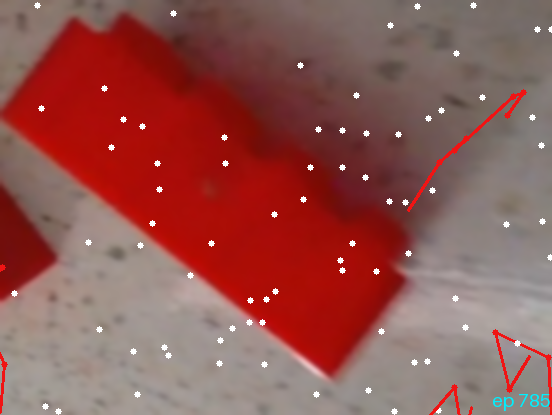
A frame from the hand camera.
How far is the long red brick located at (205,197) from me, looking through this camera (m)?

The depth is 0.120 meters.

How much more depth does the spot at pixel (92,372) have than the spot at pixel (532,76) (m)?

0.061 meters farther.

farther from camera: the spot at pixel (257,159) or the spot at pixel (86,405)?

It would be the spot at pixel (86,405).

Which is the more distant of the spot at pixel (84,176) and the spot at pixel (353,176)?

My answer is the spot at pixel (353,176).

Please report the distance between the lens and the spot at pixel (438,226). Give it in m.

It's roughly 0.142 meters from the lens.

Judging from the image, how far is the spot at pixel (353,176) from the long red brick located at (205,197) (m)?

Approximately 0.035 meters.

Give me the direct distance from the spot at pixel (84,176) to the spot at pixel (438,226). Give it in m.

That's roughly 0.060 meters.

